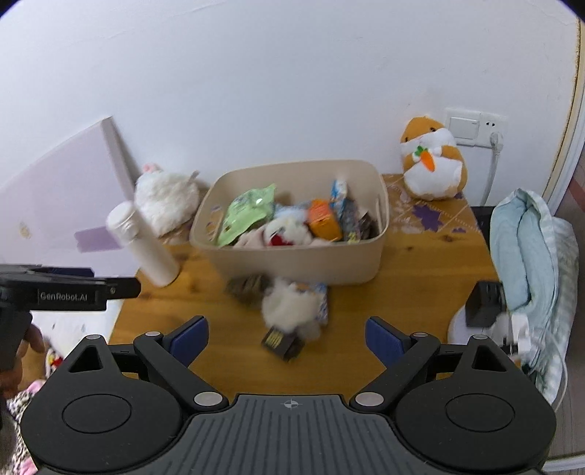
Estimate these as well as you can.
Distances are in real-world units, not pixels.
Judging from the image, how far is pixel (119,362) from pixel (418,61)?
about 590 millimeters
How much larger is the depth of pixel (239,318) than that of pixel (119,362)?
about 352 millimeters
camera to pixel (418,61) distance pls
about 371 millimeters
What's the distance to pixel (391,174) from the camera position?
about 582 millimeters
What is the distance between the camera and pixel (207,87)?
about 462 millimeters
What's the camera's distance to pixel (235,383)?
about 360 millimeters
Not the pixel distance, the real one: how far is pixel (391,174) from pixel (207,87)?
about 454 millimeters
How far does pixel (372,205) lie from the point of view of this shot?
about 467 millimeters
